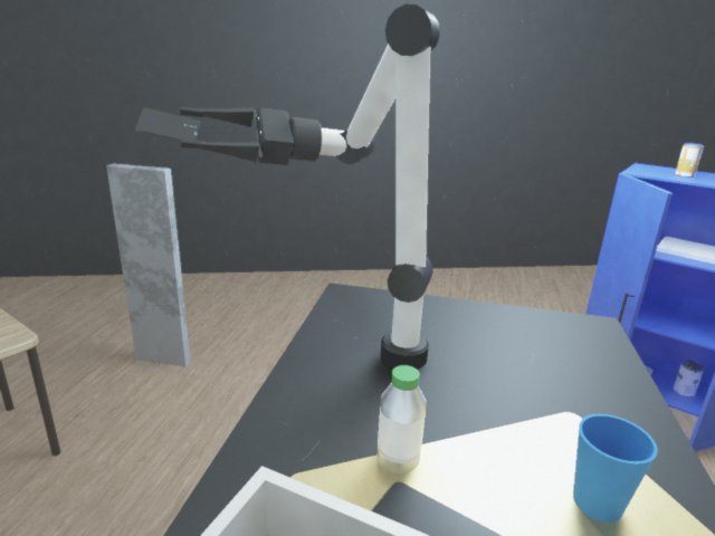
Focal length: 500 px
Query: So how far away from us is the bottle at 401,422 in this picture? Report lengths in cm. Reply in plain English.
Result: Looks like 54.8 cm.
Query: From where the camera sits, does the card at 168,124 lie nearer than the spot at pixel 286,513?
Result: Nope.
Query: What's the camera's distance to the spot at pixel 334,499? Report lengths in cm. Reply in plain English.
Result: I'd estimate 44.5 cm.
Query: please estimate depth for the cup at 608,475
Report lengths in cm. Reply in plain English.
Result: It's roughly 49.5 cm from the lens.
